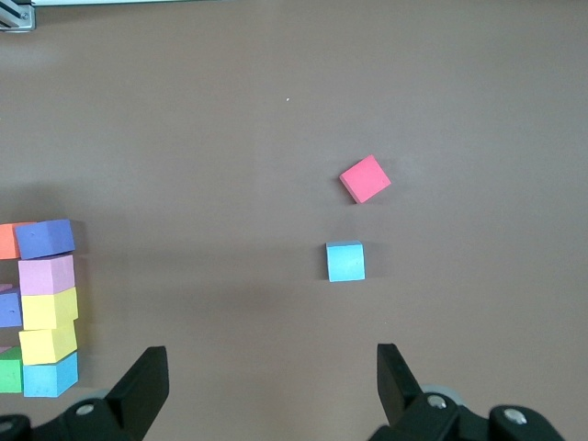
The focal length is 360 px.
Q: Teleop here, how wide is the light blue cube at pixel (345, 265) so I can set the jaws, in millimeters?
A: approximately 60 mm
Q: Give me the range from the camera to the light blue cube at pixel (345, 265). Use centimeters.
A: approximately 59.8 cm
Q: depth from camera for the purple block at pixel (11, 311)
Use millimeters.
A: approximately 627 mm
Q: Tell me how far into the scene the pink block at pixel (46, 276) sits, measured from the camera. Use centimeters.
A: approximately 62.4 cm
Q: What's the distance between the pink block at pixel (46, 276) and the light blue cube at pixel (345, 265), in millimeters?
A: approximately 527 mm
